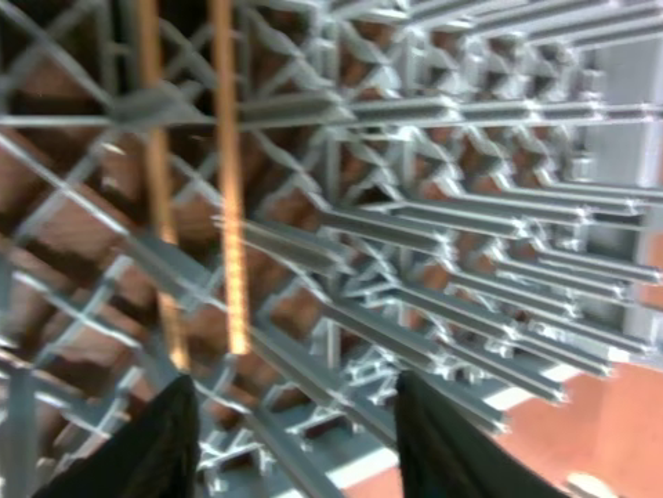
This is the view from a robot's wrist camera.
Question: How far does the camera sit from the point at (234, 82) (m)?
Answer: Approx. 0.196 m

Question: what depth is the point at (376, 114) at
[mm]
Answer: Approx. 203 mm

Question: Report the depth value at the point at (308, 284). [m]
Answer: Approx. 0.241 m

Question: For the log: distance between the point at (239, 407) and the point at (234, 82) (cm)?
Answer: Approx. 16.1 cm

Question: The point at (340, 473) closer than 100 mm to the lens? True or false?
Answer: False

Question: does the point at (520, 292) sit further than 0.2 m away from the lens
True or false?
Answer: True

